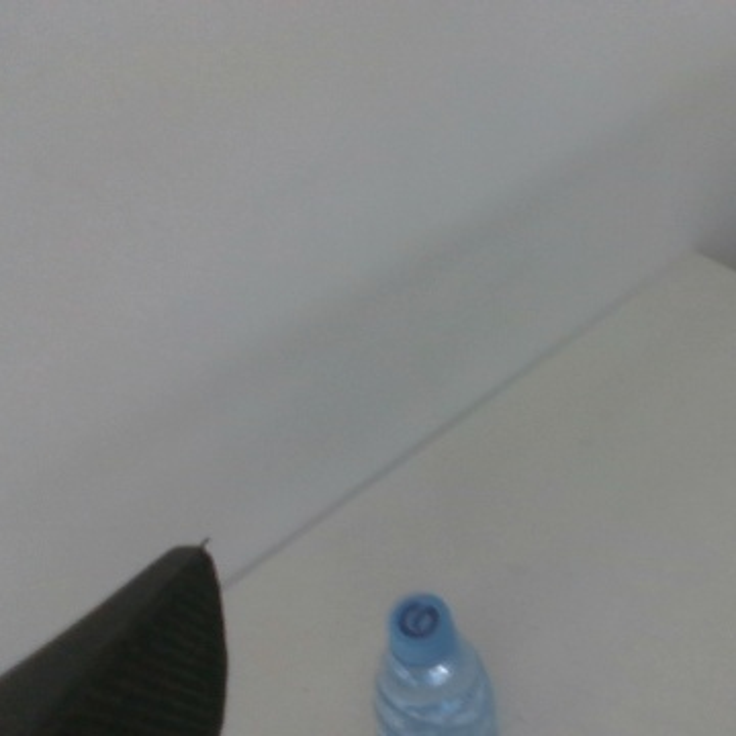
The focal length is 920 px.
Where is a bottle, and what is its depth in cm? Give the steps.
Location: (430, 683)
Endpoints: (381, 664), (481, 664)
Size in pixels = 481 - 381 = 100 px
Real size ≈ 5.2 cm
Depth = focal length · real size / size in pixels = 920 · 5.2 / 100 = 47.8 cm
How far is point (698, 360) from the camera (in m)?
0.797
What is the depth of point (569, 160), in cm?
70.2
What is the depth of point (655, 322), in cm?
83.7
